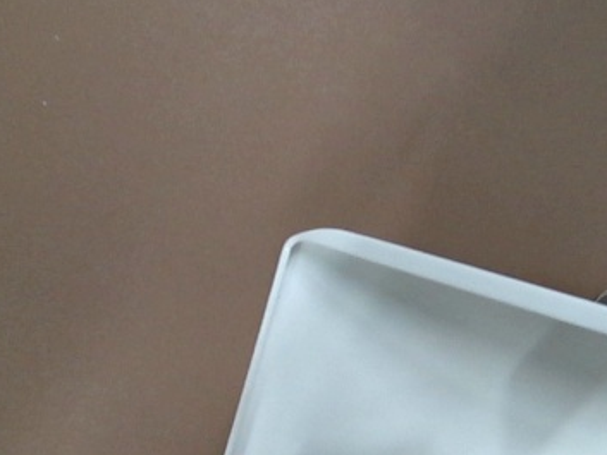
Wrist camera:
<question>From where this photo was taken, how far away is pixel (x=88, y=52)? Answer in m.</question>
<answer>0.30 m</answer>
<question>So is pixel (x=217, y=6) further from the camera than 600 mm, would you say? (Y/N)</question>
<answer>N</answer>
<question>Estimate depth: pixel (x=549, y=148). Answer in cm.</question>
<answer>31 cm</answer>
